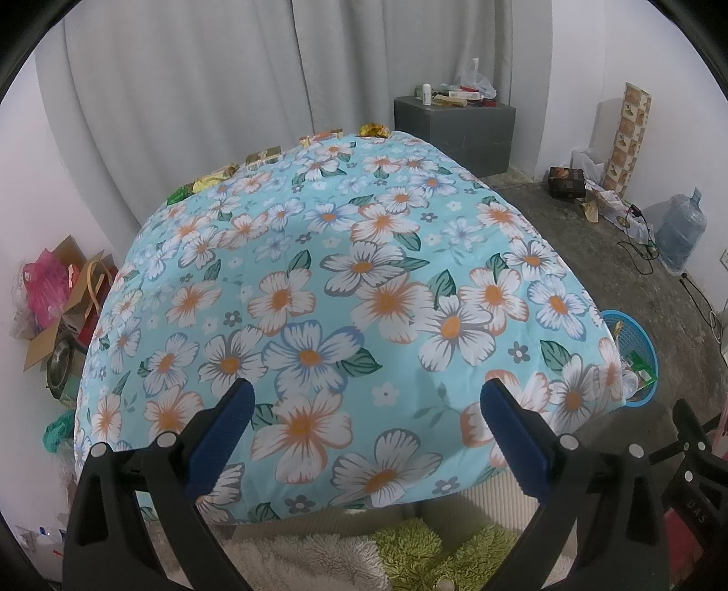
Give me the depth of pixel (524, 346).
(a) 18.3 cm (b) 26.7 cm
(a)
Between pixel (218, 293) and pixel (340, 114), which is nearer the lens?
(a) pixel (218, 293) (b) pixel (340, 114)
(a)
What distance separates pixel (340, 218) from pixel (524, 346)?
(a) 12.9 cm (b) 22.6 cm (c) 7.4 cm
(b)
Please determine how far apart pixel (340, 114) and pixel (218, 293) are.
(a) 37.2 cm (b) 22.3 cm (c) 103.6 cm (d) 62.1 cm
(c)
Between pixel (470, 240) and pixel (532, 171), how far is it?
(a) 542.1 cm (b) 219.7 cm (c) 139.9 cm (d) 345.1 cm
(c)
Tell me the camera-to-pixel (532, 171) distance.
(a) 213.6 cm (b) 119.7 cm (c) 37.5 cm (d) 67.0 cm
(b)
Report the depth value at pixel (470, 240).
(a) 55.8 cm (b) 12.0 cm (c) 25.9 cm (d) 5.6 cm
(c)
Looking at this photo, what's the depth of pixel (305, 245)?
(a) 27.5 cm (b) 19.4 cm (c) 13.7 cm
(a)
